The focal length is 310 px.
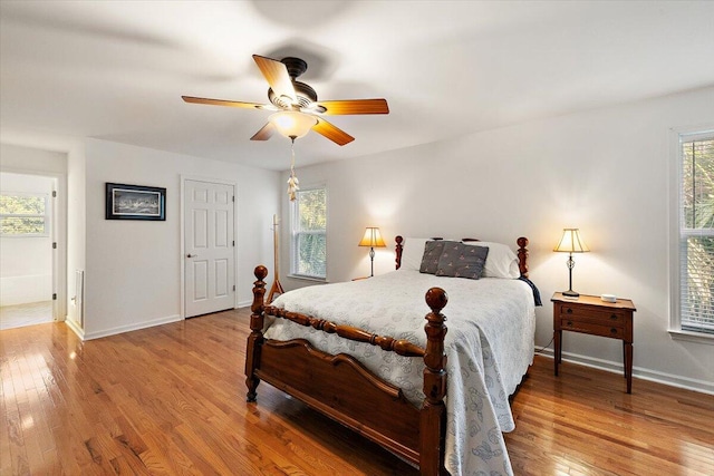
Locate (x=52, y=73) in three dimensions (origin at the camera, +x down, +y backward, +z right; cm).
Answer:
(-114, -215, -210)

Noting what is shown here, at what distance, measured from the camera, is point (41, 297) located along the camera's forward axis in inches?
216

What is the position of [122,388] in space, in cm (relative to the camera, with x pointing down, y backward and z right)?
(117, -241, -182)

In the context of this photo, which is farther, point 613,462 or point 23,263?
point 23,263

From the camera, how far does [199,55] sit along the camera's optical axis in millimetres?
1930

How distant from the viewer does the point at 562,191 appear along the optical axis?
2934mm

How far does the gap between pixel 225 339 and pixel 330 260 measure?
1.88 meters

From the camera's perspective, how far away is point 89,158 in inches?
140

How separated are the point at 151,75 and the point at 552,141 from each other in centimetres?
343

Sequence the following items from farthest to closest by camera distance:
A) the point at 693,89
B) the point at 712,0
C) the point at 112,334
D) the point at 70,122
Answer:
the point at 112,334 > the point at 70,122 > the point at 693,89 > the point at 712,0

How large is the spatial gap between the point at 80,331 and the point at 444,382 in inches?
167

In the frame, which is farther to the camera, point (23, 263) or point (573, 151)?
point (23, 263)

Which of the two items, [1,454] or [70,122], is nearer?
[1,454]

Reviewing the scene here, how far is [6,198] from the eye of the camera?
525cm

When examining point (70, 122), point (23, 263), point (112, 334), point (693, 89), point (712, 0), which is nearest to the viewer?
point (712, 0)

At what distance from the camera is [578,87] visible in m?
2.37

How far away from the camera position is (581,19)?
163 centimetres

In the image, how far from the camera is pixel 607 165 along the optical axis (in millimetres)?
2727

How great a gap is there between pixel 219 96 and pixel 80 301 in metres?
3.04

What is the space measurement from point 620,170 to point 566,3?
1.78 m

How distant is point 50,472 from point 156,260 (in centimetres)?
288

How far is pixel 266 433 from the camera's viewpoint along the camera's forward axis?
188cm

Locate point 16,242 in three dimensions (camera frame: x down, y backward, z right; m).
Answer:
(0.08, -5.39, -5.91)
